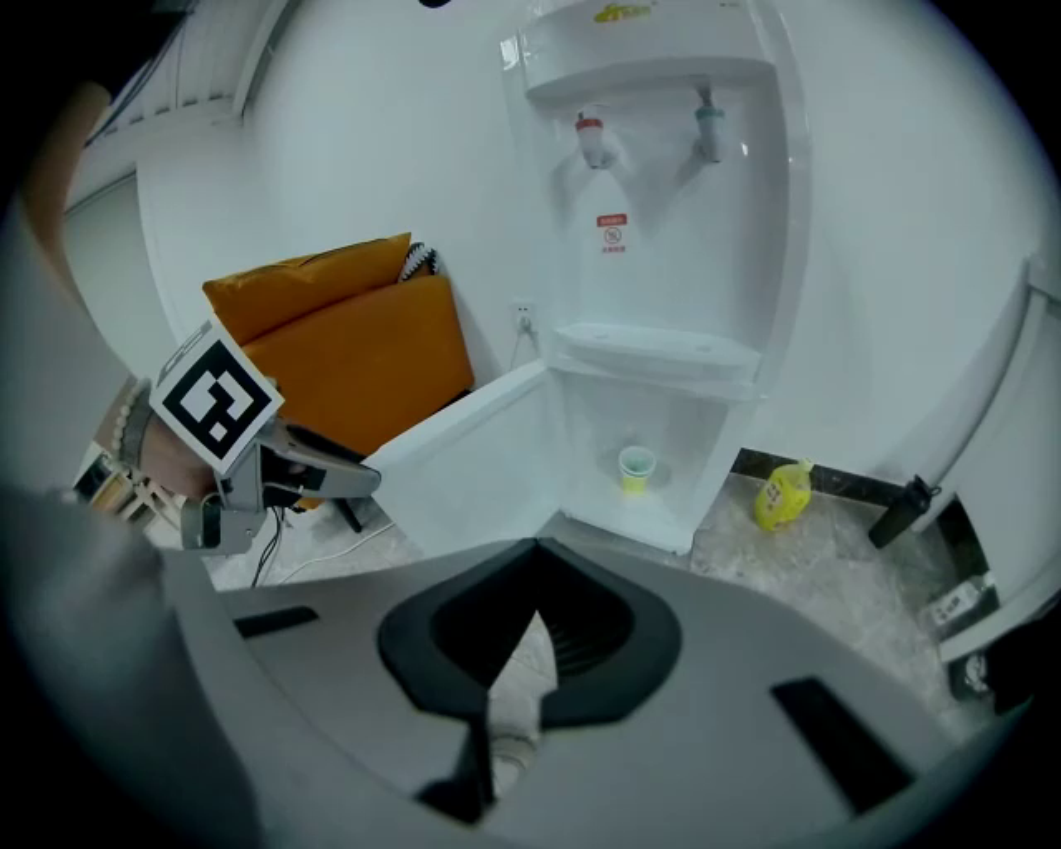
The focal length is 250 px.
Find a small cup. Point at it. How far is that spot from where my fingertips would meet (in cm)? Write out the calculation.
Where the fingertips would meet: pixel (522, 538), depth ≈ 10.7 cm
Small cup: pixel (635, 461), depth ≈ 50.8 cm
Ahead = object depth − fingertip depth = 50.8 − 10.7 = 40.1 cm
Right of the fingertips ≈ 21.4 cm
Down from the fingertips ≈ 3.3 cm
Distance = √(ahead² + right² + down²) = √(40.1² + 21.4² + 3.3²) = 45.6 cm
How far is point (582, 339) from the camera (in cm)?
28.1
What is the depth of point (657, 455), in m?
0.551
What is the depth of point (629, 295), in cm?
27.0
